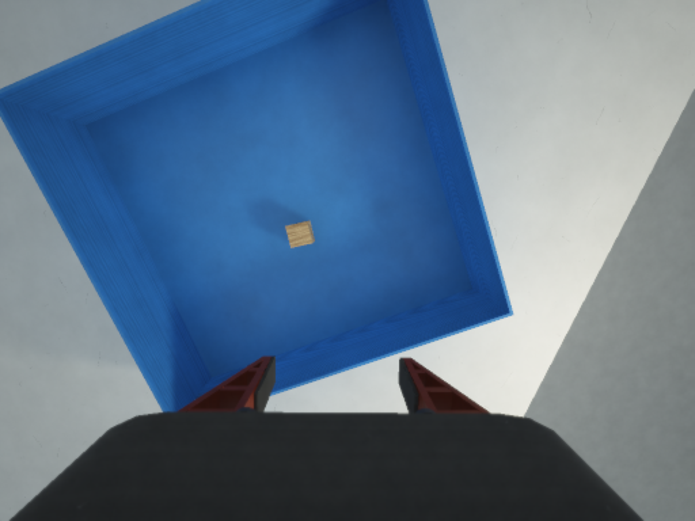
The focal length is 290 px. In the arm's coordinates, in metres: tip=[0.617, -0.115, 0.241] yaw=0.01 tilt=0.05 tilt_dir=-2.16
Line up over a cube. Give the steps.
Cube: pixel (300, 234)
Spot straight below the gripper: (344, 262)
Error right in the image: about -0.044 m
Error up in the image: about 0.032 m
Image right, in the arm's axes = (cos(yaw), sin(yaw)) = (cos(0.01), sin(0.01)) = (1.000, 0.010)
Image up, in the arm's axes = (-sin(yaw), cos(yaw)) = (-0.010, 1.000)
Move = error right * image right + error up * image up = -0.044 * (1.000, 0.010) + 0.032 * (-0.010, 1.000) = (-0.044, 0.032) m
Target = tip + move = (0.617, -0.115) + (-0.044, 0.032) = (0.573, -0.083) m
Length of the move = sqrt((-0.044)^2 + 0.032^2) = 0.054 m
Lined up before the move (within 0.02 m)? 0.054 >= 0.02, so no
